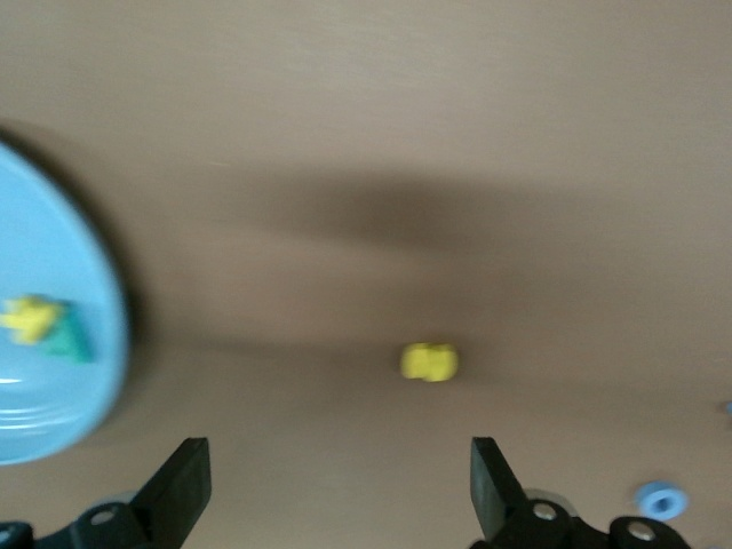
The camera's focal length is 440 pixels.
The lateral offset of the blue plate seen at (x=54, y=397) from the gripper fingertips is 17 cm left.
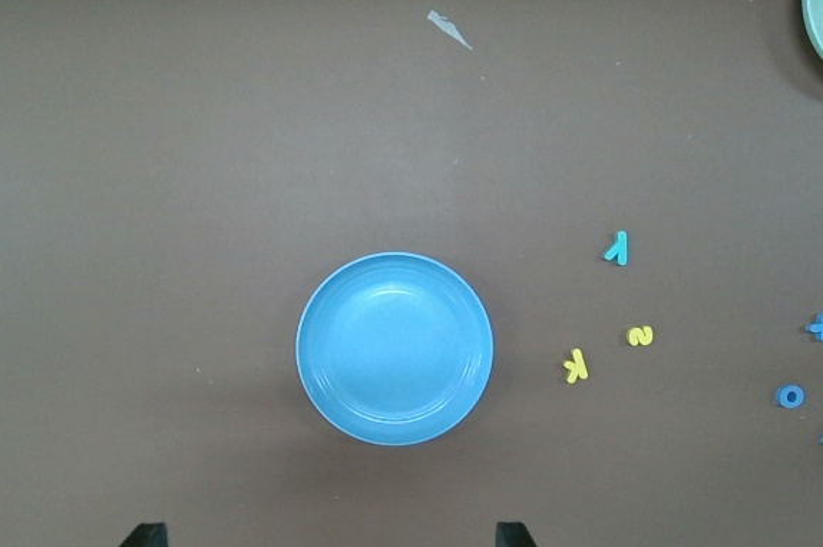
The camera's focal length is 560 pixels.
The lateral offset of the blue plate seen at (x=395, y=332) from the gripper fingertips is 4 cm right.
